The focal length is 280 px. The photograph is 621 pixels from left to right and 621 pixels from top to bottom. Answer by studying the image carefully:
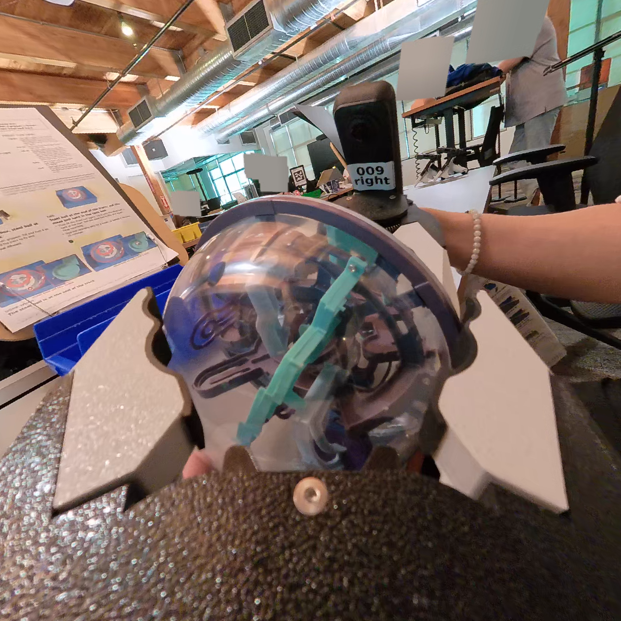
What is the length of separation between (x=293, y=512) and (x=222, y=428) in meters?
0.097

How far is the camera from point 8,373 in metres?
1.433

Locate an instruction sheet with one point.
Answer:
(52, 206)

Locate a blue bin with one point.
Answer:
[99,317]

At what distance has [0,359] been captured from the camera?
1.362 metres

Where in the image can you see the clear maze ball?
(304, 339)

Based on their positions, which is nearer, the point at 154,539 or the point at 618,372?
the point at 154,539

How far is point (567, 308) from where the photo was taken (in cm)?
132.8

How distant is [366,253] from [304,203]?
3.4cm

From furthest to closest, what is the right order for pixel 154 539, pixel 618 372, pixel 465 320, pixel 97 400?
pixel 618 372 > pixel 465 320 > pixel 97 400 > pixel 154 539

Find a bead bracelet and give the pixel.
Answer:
[475,246]

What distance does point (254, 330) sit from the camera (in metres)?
0.122

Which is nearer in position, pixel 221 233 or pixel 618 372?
pixel 221 233

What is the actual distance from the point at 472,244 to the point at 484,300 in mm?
210

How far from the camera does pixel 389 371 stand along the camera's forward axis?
0.117 meters

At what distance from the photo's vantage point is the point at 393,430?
119 millimetres

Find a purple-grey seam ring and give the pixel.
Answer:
(369, 231)

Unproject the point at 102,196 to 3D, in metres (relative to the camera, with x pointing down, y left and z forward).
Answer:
(-0.233, 0.420, 0.563)

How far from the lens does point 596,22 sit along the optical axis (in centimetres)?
440.5

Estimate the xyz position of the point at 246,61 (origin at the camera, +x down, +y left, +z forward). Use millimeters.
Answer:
(-3313, 839, 3635)

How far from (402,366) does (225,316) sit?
0.080 m

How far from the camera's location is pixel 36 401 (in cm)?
42.1
